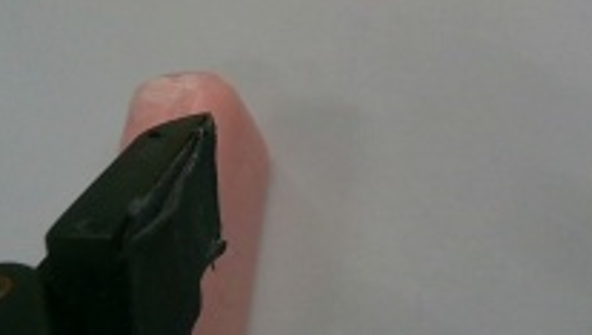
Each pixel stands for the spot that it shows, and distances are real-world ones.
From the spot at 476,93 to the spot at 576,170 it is 4.3 cm.
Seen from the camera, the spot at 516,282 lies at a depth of 18.6 cm.
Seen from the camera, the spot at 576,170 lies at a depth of 19.4 cm.
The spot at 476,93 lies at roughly 21.2 cm from the camera.
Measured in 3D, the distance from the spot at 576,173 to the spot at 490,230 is 3.5 cm.
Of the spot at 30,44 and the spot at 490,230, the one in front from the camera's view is the spot at 490,230.
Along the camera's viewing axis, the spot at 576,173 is 19.4 cm out.
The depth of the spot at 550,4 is 21.9 cm.
